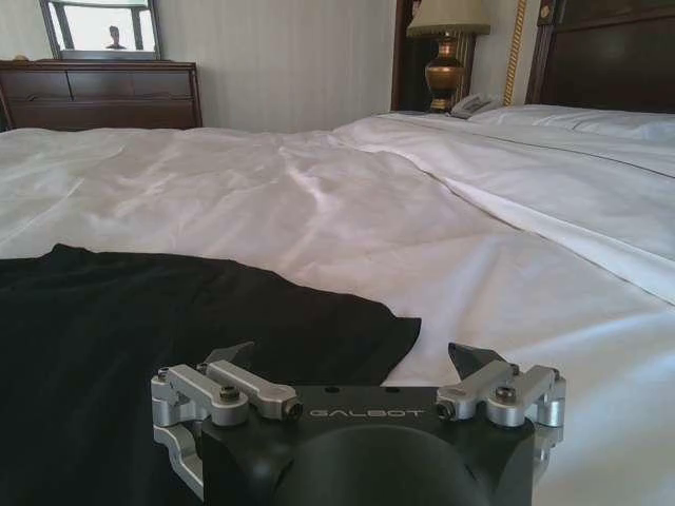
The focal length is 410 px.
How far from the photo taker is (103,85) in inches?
94.44

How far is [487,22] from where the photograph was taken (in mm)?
1946

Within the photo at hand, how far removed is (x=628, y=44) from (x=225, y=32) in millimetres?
2426

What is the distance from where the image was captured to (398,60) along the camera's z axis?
3082mm

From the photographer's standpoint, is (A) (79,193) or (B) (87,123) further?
(B) (87,123)

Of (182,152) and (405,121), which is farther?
(405,121)

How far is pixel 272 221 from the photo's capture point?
0.527 m

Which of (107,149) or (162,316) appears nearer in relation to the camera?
(162,316)

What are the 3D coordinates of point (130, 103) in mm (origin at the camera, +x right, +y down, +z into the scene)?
(-1221, -920, 2467)

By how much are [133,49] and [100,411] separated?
3.120 meters

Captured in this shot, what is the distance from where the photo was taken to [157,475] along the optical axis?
0.655 feet

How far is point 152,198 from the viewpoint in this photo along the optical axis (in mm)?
584

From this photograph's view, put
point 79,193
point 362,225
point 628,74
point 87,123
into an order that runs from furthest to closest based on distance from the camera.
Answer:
point 87,123 → point 628,74 → point 79,193 → point 362,225

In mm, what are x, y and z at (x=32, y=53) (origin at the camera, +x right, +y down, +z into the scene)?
(-1901, -1286, 2585)

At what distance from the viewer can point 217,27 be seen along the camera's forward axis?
2.817 m

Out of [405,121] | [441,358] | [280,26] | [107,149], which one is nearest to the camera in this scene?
[441,358]

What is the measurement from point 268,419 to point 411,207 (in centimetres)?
47.8

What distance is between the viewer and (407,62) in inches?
121.79

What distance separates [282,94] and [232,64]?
40.1 cm

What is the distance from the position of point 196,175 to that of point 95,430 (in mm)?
573

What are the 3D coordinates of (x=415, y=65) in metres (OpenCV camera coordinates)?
(0.624, -1.444, 3.108)

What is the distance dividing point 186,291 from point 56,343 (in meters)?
0.101

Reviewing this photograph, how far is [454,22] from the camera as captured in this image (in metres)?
1.904
